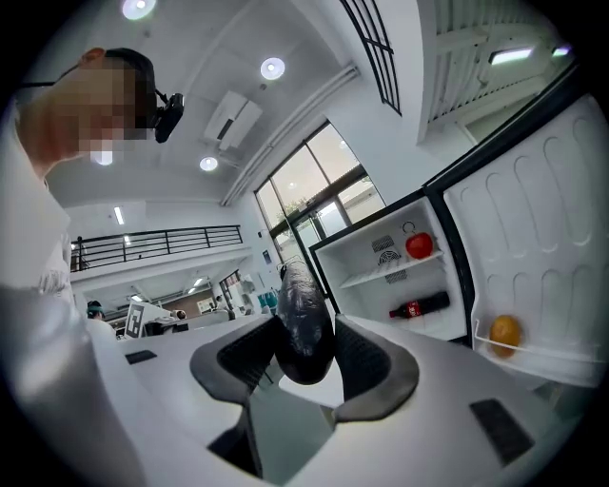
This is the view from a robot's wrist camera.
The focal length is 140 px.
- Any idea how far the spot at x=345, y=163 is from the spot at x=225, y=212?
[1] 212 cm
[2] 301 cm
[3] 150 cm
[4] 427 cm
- 4
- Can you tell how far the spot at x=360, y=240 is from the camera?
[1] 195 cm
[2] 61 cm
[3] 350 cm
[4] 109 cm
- 2
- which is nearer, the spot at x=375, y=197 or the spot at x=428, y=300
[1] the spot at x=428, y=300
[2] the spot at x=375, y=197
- 1
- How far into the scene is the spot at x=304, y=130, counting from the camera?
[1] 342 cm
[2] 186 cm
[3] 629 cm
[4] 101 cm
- 1
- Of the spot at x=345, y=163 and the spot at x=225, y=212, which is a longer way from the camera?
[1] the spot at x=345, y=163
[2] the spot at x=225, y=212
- 2
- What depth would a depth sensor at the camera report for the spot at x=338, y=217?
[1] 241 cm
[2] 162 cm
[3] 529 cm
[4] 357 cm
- 4
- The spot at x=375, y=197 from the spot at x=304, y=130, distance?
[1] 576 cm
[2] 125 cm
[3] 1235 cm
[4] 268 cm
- 4
